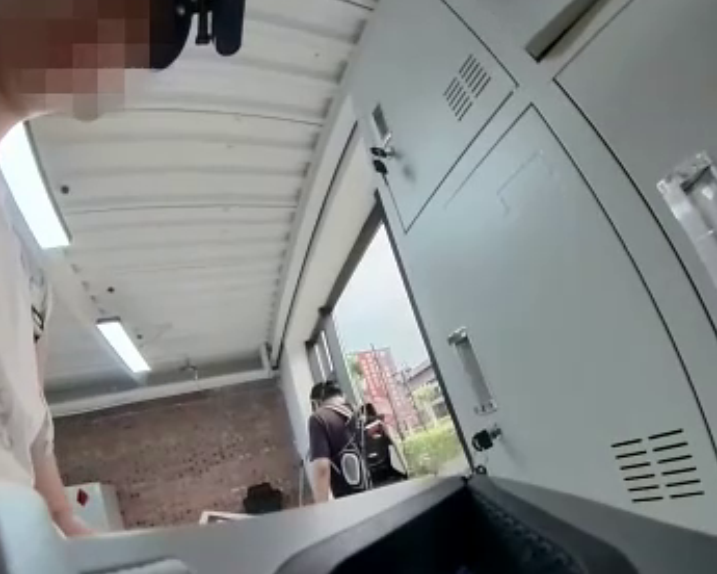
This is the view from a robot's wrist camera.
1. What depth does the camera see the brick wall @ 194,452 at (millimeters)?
Approx. 4074 mm
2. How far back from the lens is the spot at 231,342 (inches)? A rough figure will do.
Approx. 169 in
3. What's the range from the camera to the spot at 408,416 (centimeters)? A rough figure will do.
Approx. 215 cm
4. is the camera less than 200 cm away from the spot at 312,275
Nope
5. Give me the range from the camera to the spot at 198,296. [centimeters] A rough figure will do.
Approx. 323 cm
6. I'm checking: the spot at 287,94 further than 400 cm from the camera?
Nope
